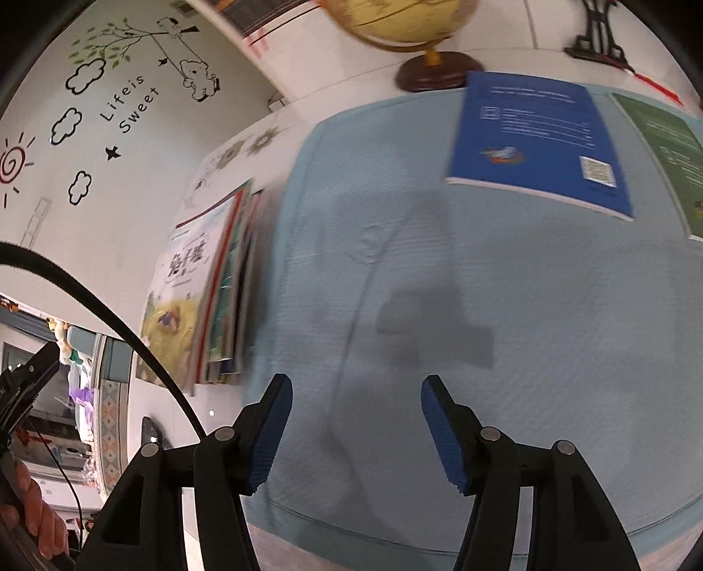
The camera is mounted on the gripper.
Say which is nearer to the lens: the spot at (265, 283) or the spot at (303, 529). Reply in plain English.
Between the spot at (265, 283) and the spot at (303, 529), the one more in the foreground is the spot at (303, 529).
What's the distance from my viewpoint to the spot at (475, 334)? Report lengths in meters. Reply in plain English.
The estimated depth of the spot at (475, 334) from the camera is 0.164 meters.
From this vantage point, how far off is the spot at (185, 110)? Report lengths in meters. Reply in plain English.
The spot at (185, 110) lies at roughly 1.096 meters from the camera.
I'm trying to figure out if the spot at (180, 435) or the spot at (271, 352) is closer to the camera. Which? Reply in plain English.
In the depth comparison of the spot at (180, 435) and the spot at (271, 352), the closer one is the spot at (271, 352).
